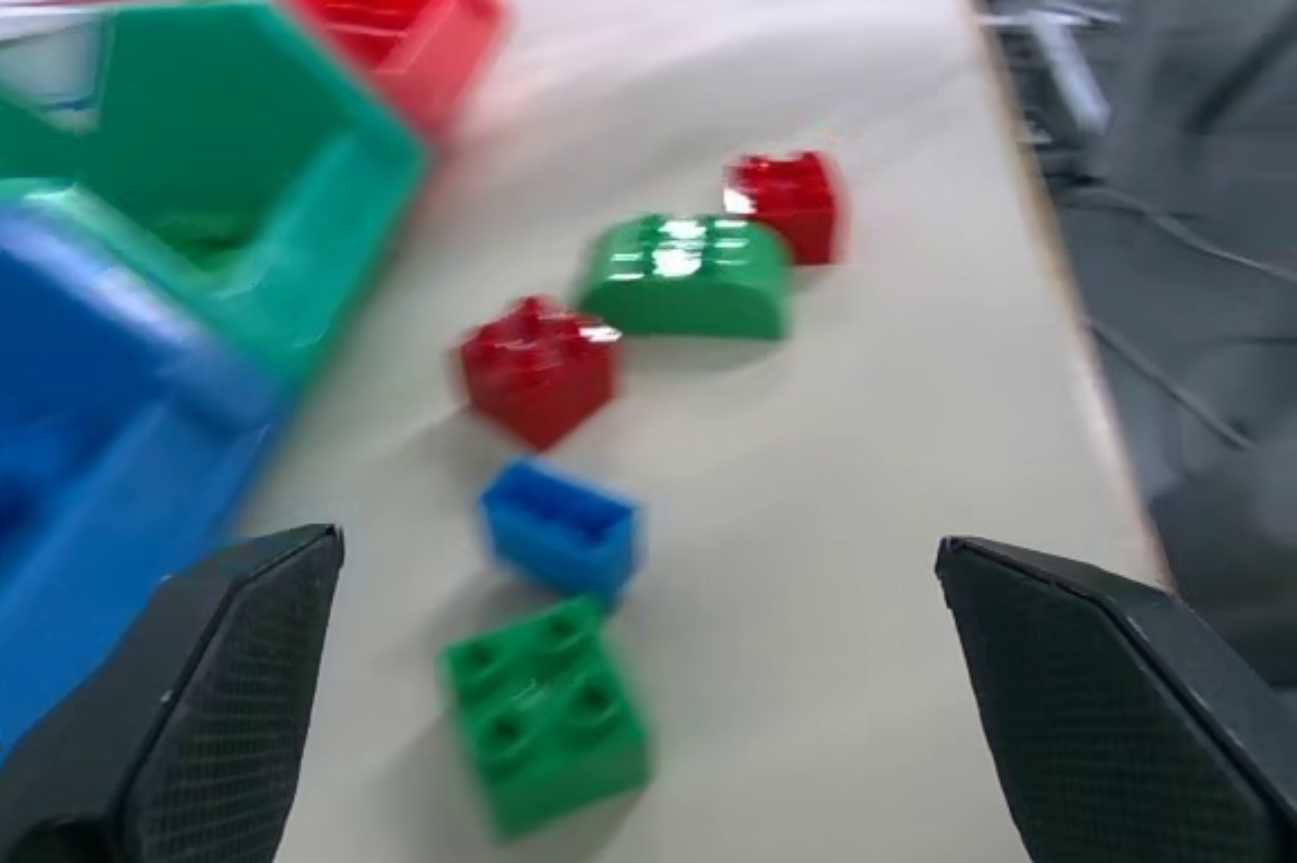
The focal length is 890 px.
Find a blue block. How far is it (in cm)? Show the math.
Location: (556, 524)
Endpoints: (482, 498), (638, 564)
Size in pixels = √((638 − 482)² + (564 − 498)²) = 169 px
Actual size ≈ 3.6 cm
Depth = focal length × actual size ÷ size in pixels = 890 × 3.6 ÷ 169 = 19.0 cm
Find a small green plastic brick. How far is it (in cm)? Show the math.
Location: (549, 724)
Endpoints: (511, 625), (581, 805)
Size in pixels = √((581 − 511)² + (805 − 625)²) = 193 px
Actual size ≈ 3.5 cm
Depth = focal length × actual size ÷ size in pixels = 890 × 3.5 ÷ 193 = 16.1 cm
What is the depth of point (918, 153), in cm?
31.3
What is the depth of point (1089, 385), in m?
0.225
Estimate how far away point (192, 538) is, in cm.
18.1
